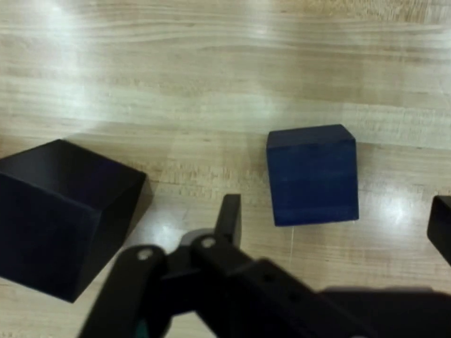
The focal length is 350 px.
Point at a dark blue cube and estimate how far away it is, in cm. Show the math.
Pixel: (313, 181)
Edge pixels: (269, 179), (356, 171)
Size in the image = √((356 - 269)² + (179 - 171)²) = 87 px
True size ≈ 5.0 cm
Depth = focal length · true size / size in the image = 350 · 5.0 / 87 = 20.1 cm
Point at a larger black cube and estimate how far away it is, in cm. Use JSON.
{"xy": [41, 226], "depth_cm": 19.2}
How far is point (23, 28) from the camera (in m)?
0.229
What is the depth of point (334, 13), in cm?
21.9
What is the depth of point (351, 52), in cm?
22.5
